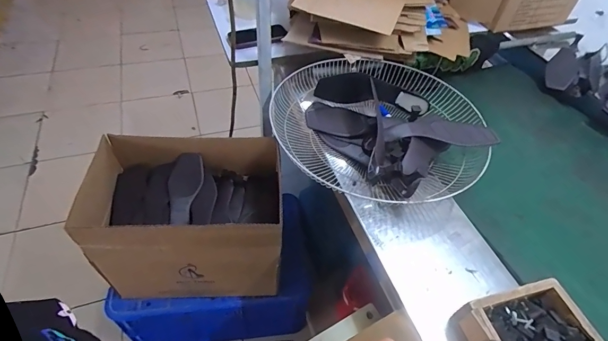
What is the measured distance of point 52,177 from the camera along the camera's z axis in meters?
1.628

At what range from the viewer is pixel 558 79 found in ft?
3.159

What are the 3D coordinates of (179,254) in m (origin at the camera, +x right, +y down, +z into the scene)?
(-0.293, 0.199, 0.808)

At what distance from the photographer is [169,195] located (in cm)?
91.8

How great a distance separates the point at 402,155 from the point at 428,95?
26.2 cm

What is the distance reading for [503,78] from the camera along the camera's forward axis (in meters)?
1.064

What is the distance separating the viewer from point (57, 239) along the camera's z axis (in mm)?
1478

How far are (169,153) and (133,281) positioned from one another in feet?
1.137

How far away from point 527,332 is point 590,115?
778mm

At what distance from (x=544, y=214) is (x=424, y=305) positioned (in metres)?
0.359

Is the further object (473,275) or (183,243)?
(183,243)

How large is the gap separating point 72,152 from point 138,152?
1.061 metres

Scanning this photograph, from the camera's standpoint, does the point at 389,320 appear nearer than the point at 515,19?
Yes

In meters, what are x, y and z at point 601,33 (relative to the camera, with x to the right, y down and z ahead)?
(1.392, -0.641, 1.604)

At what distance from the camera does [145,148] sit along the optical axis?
91.4cm

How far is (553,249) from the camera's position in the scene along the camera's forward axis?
64.6 centimetres

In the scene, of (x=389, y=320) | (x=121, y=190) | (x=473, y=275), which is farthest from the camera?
(x=121, y=190)

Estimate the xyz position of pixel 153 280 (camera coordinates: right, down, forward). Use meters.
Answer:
(-0.393, 0.289, 0.898)

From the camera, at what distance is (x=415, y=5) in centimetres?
89.9

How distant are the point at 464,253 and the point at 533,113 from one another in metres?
0.590

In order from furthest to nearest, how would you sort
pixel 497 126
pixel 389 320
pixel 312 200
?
pixel 312 200 > pixel 497 126 > pixel 389 320

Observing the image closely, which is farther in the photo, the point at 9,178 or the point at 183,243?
the point at 9,178

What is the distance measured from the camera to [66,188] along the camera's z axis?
5.129 feet
